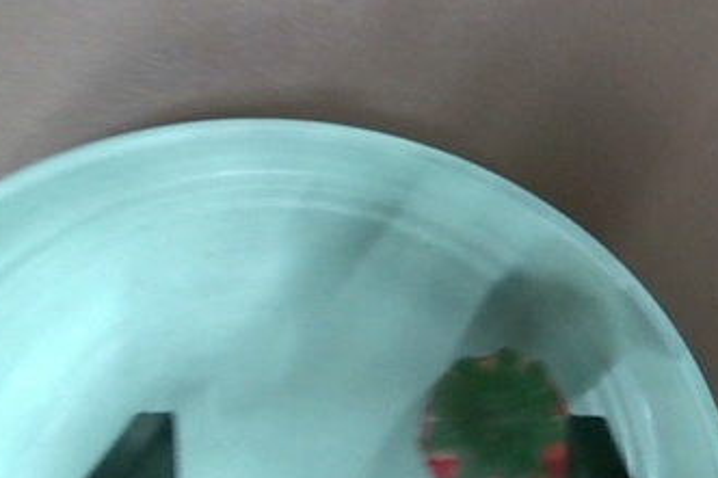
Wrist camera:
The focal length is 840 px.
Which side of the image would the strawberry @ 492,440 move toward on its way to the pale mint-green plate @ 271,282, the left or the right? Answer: left
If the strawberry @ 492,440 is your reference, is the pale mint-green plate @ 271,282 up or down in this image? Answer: up
